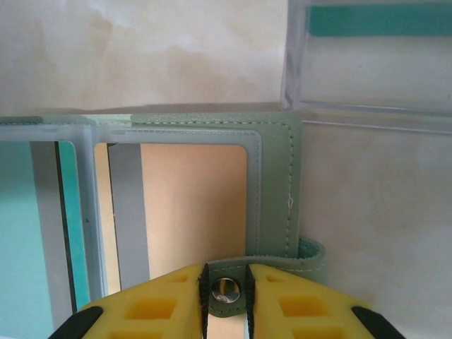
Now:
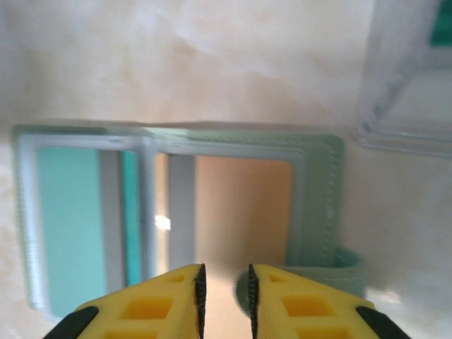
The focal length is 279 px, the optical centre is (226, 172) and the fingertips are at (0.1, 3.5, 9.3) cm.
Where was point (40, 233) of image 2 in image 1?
out of view
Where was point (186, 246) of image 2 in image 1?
[136, 244]
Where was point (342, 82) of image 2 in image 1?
[265, 53]
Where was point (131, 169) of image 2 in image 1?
[70, 162]
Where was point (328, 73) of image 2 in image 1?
[251, 43]
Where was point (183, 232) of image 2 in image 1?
[132, 229]
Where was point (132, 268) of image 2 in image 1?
[77, 273]
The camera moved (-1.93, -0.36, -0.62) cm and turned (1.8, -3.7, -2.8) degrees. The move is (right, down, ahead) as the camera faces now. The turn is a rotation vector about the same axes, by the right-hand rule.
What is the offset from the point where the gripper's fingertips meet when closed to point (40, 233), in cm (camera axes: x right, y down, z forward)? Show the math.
Same point in image 1: out of view, so can't triangulate
Depth by eye ≈ 15.2 cm
Right of the camera ≈ -10.3 cm
Down from the camera ≈ 3.4 cm
Offset = (right, down, depth) - fingertips = (-10.3, 3.4, 15.2) - (0.1, 3.5, 9.3) = (-10.4, -0.1, 5.9) cm
Would the fingertips close on that exact spot? no
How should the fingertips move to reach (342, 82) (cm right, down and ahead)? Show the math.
Same point in image 1: (265, 53)
Lens distortion: small
With the camera's turn undone = (265, 53) rotated by (-1.8, 3.7, 2.8) degrees = (289, 64)
Disparity in x = 289 - 342 = -53 px
Pixels from centre = 289 - 226 = 63 px
Depth = (focal length · move right - pixels from centre · move ahead) / disparity = (279 · (-1.93) - 63 · (-0.62)) / (-53) = (-538.47 - (-39.06)) / (-53) = -499.41 / (-53) = 9.4 cm
Right of the camera = (x - centre x) · depth / focal length = (342 - 226) · 9.4 / 279 = 3.9 cm
Down from the camera = (y - centre y) · depth / focal length = (82 - 172) · 9.4 / 279 = -3.0 cm
Offset = (right, down, depth) - fingertips = (3.9, -3.0, 9.4) - (0.1, 3.5, 9.3) = (3.8, -6.5, 0.1) cm
Would the fingertips close on that exact spot? no
